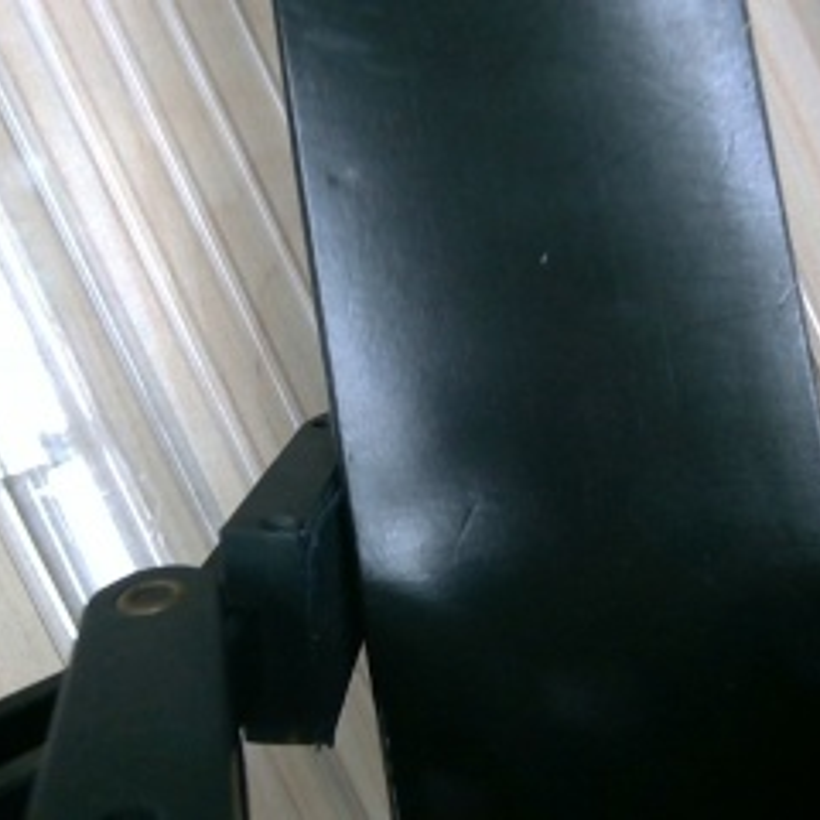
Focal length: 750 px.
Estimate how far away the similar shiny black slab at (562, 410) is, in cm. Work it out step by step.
Physical span ≈ 4.8 cm
Opposite edges: (341, 444), (808, 374)
Apparent span = sqrt((808 - 341)^2 + (444 - 374)^2) = 472 px
Depth = focal length * physical span / apparent span = 750 * 4.8 / 472 = 7.6 cm
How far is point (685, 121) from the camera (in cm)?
7.8
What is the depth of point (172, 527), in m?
0.130
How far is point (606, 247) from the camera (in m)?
0.077
